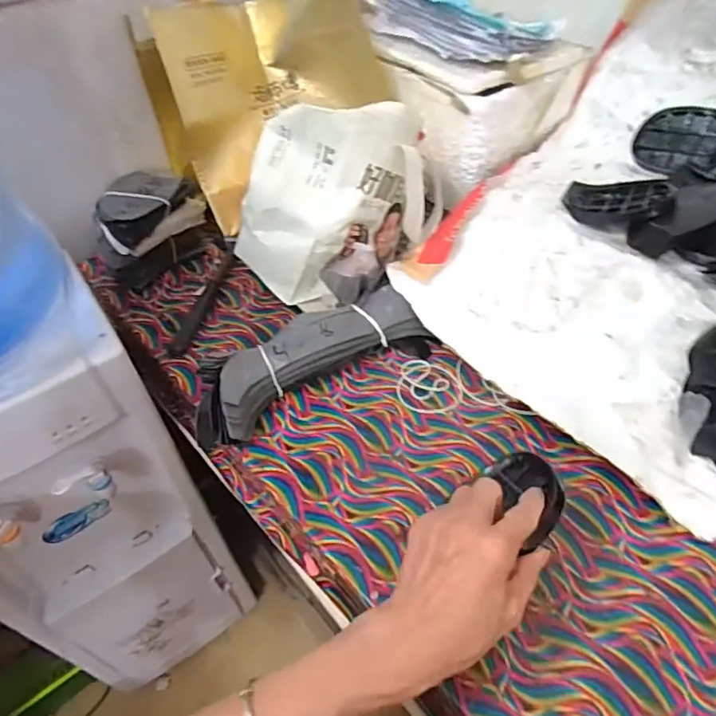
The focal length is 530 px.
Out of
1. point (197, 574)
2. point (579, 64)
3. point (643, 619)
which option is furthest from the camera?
point (197, 574)

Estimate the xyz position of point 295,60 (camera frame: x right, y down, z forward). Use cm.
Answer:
(-9.4, -44.8, 79.5)

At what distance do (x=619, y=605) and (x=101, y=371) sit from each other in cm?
52.6

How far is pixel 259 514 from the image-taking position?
1.920 feet

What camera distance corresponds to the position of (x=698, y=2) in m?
0.67

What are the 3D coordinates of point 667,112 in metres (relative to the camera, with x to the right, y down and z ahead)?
(0.428, -0.339, 0.730)

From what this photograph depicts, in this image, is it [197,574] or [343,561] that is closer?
[343,561]

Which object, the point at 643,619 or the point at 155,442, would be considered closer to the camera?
the point at 643,619

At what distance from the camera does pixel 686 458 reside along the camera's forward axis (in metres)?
0.50

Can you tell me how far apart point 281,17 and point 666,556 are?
2.708 feet

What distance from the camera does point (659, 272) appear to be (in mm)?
615

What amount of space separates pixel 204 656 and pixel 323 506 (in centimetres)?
74.2

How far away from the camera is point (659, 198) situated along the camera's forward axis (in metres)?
0.65

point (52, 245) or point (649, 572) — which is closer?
point (649, 572)

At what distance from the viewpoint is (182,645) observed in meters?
0.98

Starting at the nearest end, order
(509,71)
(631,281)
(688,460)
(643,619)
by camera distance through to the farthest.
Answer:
(643,619) < (688,460) < (631,281) < (509,71)

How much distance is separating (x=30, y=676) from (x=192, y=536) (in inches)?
20.32

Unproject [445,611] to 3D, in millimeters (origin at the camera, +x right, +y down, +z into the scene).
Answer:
(53, 154, 319)

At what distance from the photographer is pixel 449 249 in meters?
0.67

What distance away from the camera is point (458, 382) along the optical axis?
603 millimetres

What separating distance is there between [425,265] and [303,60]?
0.40 metres

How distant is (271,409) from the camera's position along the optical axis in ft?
1.94

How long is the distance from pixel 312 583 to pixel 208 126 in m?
0.60
